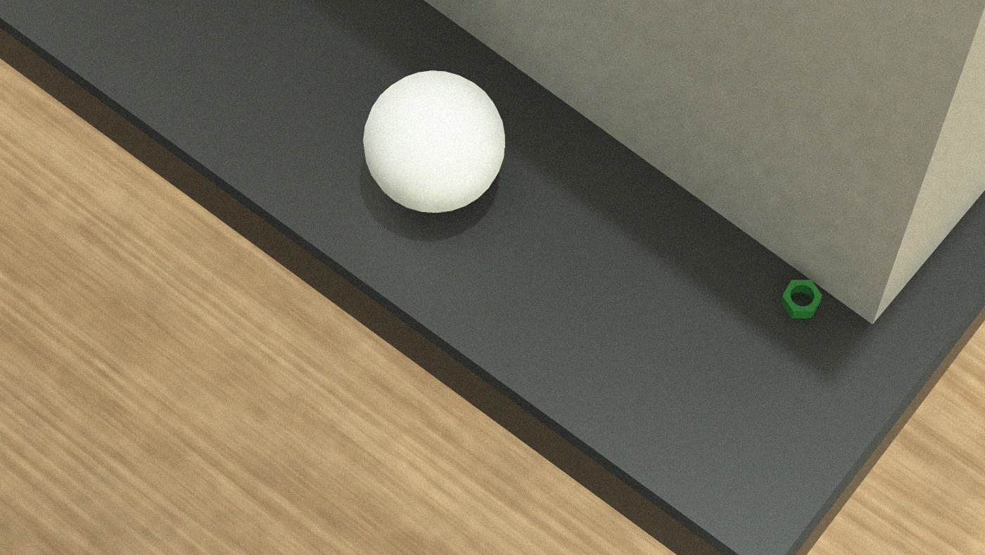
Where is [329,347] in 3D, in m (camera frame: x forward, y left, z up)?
(1.416, 0.102, -0.044)

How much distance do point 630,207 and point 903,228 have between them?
0.316 feet

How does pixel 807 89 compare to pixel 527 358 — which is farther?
pixel 527 358

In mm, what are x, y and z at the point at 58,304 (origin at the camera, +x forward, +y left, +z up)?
(1431, 275, -17)

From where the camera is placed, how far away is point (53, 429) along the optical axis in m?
1.40

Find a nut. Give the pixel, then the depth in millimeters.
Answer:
(803,288), 633 millimeters

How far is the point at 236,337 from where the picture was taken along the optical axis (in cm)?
142.0

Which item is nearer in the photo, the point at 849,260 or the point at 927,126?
the point at 927,126

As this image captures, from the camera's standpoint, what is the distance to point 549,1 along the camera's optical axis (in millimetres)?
619

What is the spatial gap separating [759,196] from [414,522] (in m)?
0.78

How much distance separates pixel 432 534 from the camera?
1.36 metres

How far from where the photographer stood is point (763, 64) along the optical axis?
22.16 inches

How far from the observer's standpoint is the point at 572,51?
0.63 m

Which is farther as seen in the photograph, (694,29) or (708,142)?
(708,142)

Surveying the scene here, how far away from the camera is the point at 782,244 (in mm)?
632

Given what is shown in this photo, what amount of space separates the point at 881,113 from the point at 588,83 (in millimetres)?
121

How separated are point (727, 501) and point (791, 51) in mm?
131

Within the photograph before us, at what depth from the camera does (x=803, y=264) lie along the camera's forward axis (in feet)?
2.08
